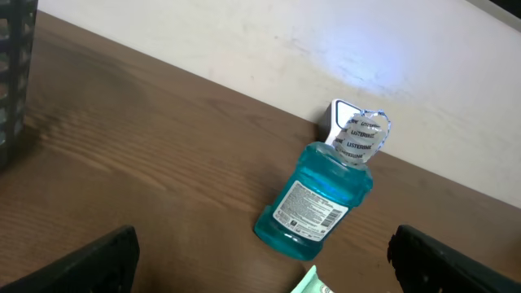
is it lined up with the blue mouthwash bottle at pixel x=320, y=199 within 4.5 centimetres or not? No
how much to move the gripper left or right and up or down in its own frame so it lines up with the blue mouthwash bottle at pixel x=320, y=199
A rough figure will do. Right by 5 centimetres, down by 8 centimetres
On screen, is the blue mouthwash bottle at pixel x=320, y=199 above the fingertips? Yes
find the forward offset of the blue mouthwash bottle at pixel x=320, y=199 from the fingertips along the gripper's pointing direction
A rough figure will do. 13 centimetres
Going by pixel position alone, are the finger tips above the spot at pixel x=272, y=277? Yes
